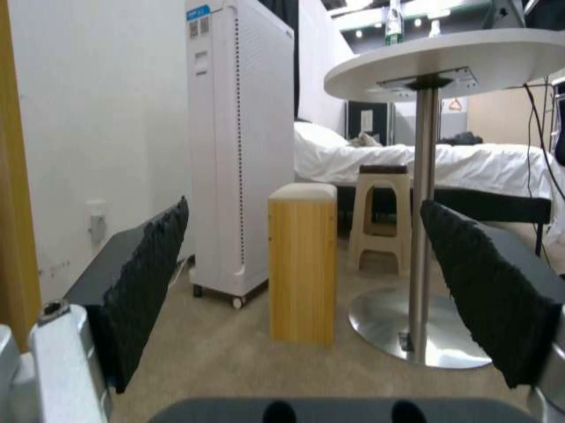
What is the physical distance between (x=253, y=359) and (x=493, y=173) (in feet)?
5.489

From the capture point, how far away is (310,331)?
1.081m

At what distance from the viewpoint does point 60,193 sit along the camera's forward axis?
3.839ft

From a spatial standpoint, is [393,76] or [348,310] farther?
[348,310]

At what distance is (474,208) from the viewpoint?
1.805m

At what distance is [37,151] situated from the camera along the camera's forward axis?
109.9 centimetres

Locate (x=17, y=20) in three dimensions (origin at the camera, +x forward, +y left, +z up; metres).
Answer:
(1.032, 0.958, 0.513)

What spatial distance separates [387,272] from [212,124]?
47.83 inches

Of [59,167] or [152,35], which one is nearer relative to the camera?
[59,167]

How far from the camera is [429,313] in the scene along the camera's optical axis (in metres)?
1.242

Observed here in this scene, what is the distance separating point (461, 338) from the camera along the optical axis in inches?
42.05

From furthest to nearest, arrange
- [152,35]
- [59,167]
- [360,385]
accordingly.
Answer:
[152,35] → [59,167] → [360,385]

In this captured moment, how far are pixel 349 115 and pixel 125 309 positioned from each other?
546.6 centimetres

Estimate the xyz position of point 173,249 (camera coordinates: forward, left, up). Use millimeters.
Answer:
(109, 42, -11)

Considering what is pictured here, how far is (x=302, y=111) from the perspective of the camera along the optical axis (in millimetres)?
3526

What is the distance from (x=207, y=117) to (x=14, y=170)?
0.830 m

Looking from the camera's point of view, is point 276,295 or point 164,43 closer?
point 276,295

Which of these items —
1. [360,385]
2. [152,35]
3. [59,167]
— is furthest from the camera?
[152,35]

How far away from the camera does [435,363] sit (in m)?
0.942

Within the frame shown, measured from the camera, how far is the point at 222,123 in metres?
1.215

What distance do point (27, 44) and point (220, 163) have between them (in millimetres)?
766

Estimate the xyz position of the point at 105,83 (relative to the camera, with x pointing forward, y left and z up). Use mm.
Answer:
(1306, 816, 437)

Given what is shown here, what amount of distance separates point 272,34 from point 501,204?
61.12 inches
